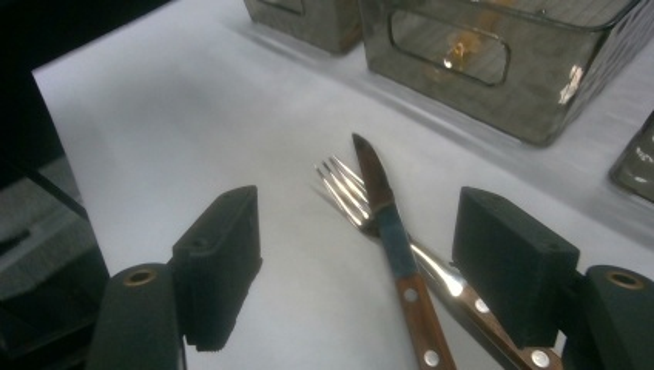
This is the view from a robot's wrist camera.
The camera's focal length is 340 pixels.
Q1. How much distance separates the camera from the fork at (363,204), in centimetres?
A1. 20.2cm

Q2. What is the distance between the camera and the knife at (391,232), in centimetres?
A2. 17.9cm

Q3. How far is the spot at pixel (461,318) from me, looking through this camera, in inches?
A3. 6.1in

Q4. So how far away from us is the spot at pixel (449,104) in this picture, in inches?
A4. 9.0in

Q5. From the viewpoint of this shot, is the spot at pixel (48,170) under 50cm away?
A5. No

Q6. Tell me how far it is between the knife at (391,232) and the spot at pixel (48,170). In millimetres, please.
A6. 1625mm

